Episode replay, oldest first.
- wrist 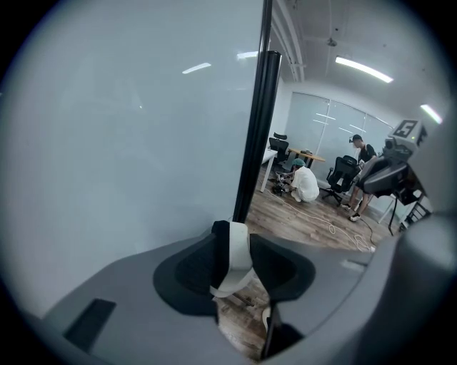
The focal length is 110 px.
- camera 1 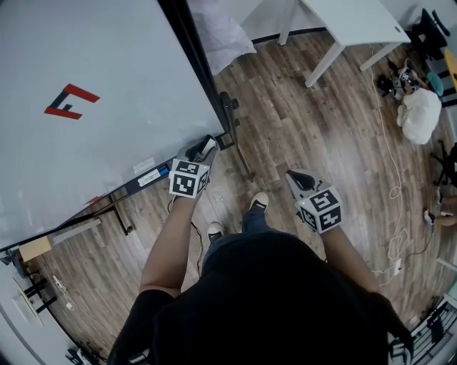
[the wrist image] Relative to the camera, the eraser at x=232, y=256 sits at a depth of 2.9 inches.
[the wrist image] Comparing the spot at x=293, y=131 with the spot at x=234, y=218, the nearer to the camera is the spot at x=234, y=218.
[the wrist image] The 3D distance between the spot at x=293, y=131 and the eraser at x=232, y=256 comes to 138.4 inches.
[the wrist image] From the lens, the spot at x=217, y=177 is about 4.0 inches away.
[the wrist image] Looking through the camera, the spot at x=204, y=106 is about 2.3 inches away.
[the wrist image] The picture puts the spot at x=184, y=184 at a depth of 2.8 inches.
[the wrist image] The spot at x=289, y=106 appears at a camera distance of 97.8 inches.
